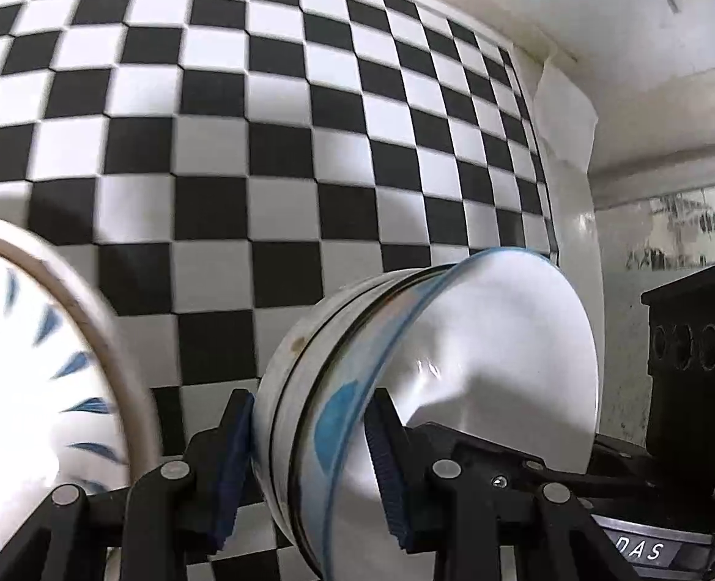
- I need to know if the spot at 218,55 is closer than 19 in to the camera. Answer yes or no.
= Yes
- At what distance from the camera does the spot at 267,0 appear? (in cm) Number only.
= 21.6
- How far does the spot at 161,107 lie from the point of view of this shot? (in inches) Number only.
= 6.9
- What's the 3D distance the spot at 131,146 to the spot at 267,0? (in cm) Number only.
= 16.3
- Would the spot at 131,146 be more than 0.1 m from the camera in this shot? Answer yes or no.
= Yes
